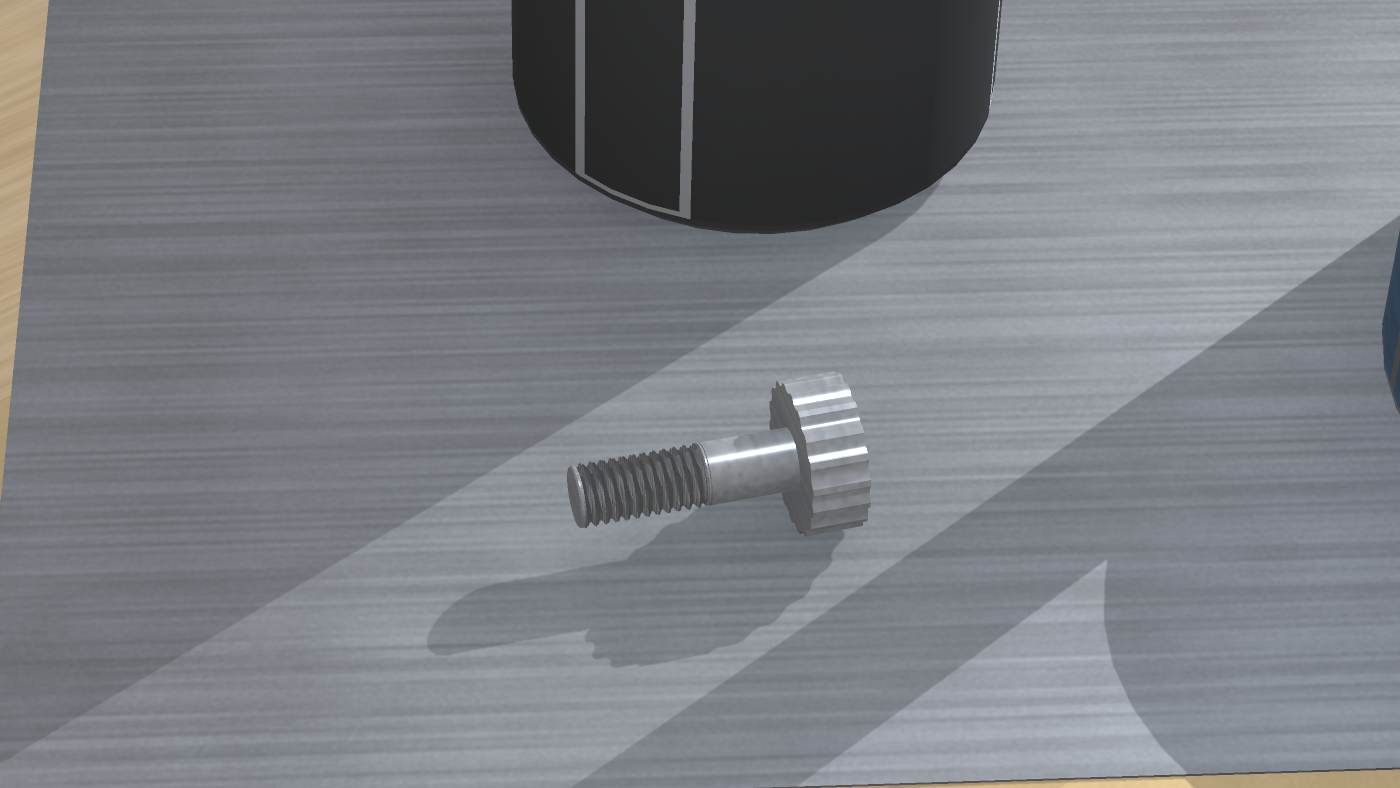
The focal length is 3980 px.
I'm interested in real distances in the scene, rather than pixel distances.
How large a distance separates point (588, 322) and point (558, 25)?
0.039 metres

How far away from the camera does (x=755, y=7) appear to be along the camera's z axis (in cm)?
49.8

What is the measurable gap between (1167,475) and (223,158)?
0.446 ft

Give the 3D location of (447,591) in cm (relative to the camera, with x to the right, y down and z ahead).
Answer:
(-3.0, 2.4, 48.0)

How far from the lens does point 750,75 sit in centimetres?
50.5

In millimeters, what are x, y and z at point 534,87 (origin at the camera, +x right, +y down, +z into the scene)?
(-22, -41, 530)

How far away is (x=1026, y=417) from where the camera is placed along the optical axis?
504 mm

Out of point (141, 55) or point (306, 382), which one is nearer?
point (306, 382)

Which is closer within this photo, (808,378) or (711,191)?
(808,378)

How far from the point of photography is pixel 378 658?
1.548 feet

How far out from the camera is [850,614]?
1.570 ft

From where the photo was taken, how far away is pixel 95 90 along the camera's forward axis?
0.548 m

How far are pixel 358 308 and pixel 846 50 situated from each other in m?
0.072

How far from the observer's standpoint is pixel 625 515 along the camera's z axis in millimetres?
479

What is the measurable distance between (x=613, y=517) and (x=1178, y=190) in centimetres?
10.4

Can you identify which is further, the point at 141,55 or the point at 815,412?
the point at 141,55

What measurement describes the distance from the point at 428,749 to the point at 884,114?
10.9 cm

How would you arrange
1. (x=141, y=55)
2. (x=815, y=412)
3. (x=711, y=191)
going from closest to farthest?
1. (x=815, y=412)
2. (x=711, y=191)
3. (x=141, y=55)

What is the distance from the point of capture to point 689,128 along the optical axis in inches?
20.18

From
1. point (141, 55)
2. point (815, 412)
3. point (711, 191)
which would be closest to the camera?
point (815, 412)

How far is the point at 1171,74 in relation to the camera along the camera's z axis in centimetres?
55.5

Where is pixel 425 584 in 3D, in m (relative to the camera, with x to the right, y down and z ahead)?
(-0.033, 0.023, 0.481)

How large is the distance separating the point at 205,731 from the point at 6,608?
0.105 feet
